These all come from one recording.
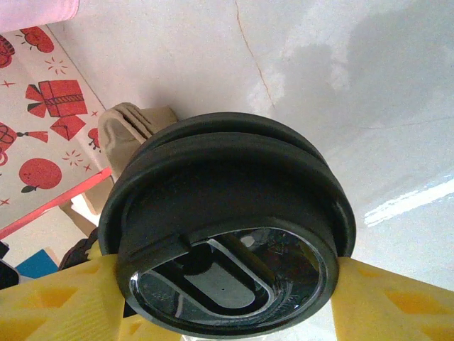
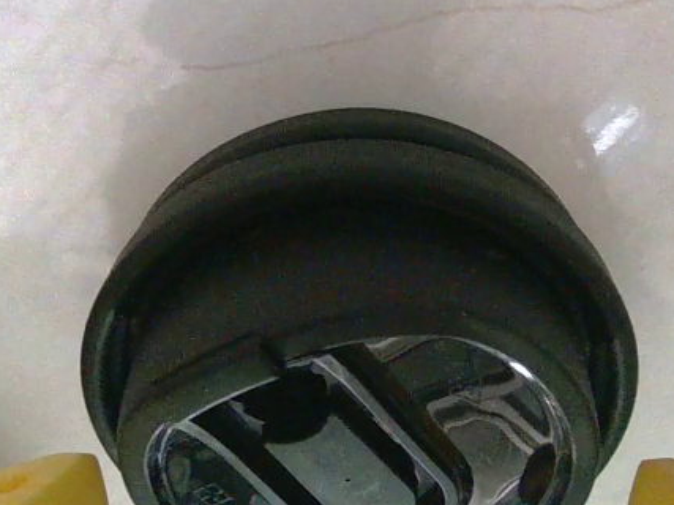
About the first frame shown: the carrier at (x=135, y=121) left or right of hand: left
